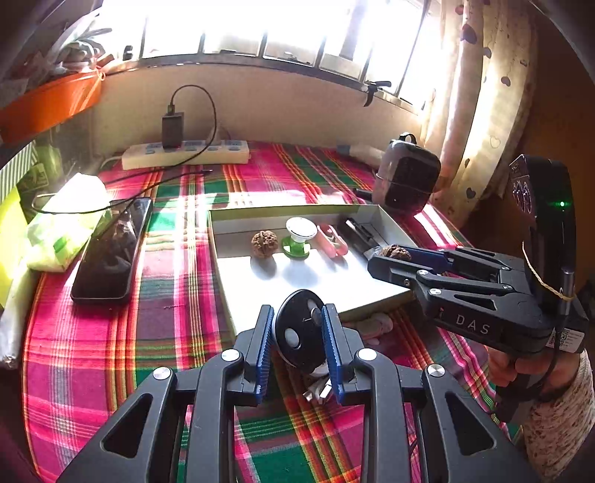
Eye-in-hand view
<question>Please report how much more distance separates the camera from pixel <149, 90> than from pixel <216, 260>. Answer in cm. Roughly is fine. Write numbers in words.</question>
<answer>Thirteen centimetres</answer>
<question>Please report how much more distance separates the camera from pixel <450, 171> than from pixel <385, 203>. Answer in cm. Roughly is fine. Write numbers in words.</question>
<answer>Ten centimetres</answer>
<question>Please report how much more distance separates the camera from pixel <118, 145> than from pixel <109, 344>. Answer in cm. Roughly is fine. Write numbers in words.</question>
<answer>Twenty-three centimetres</answer>
<question>how far away is pixel <375, 169> from the camera in this shot
Answer in cm. Roughly is fine. Write numbers in words.</question>
<answer>Fifty-four centimetres</answer>
<question>Taking depth into account, what's the distance between pixel <109, 344> and pixel <118, 145>? Answer in cm. Roughly is fine. Write numbers in words.</question>
<answer>Forty-seven centimetres</answer>
